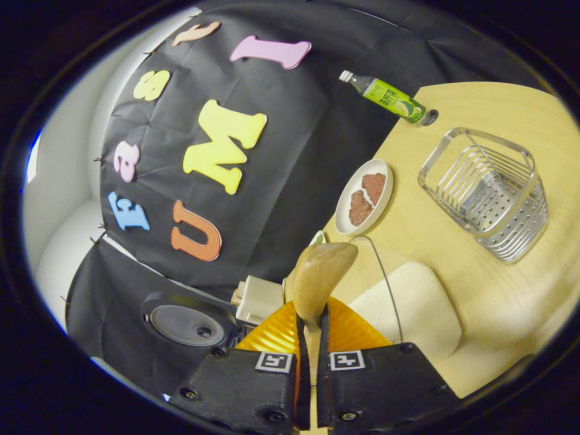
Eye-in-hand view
Of the wooden spoon at x=320, y=278 and pixel x=210, y=327, the more remote from the camera is pixel x=210, y=327.
Of pixel x=186, y=135 and pixel x=307, y=325, the more remote from the camera is pixel x=186, y=135.
Of pixel x=438, y=243 and pixel x=409, y=237, the more remote from the camera is pixel x=409, y=237.
Of pixel x=348, y=319 and pixel x=419, y=154, the more remote from the camera is pixel x=419, y=154.
